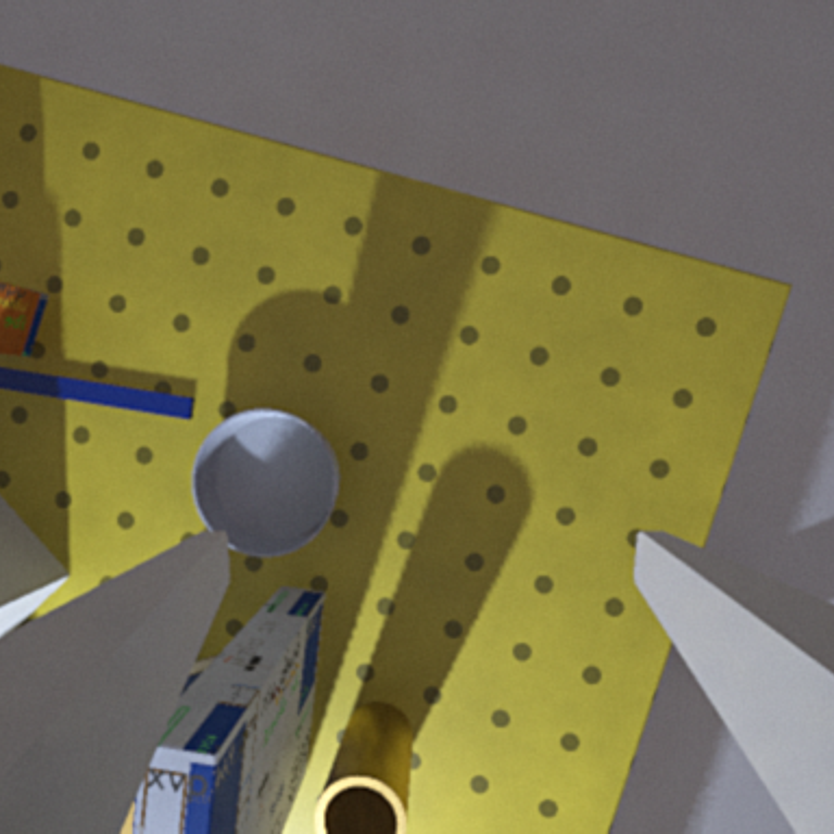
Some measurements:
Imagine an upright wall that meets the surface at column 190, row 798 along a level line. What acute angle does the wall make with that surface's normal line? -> 0°
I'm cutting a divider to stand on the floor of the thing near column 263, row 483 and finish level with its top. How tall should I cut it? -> 0.021 m
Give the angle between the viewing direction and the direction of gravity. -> 4°
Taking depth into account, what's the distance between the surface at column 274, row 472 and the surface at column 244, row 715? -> 0.140 m
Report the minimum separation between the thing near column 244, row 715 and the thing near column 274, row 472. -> 0.022 m
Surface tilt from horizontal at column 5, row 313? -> 90°
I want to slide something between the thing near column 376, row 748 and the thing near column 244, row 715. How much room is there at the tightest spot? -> 0.017 m
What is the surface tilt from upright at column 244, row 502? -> 90°
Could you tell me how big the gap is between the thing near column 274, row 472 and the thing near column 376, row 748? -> 0.092 m
